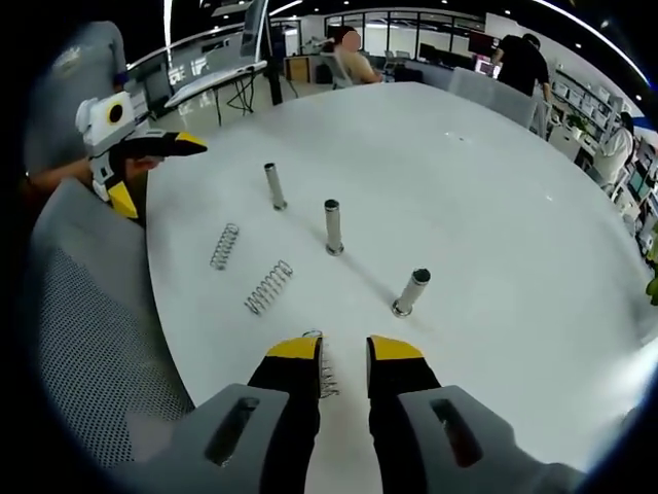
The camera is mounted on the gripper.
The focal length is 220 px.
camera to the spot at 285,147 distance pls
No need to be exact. Approximately 353mm.
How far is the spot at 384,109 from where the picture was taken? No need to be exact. The camera is 494mm from the spot at 384,109.
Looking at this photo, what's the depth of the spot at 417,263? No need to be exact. Its depth is about 197mm.
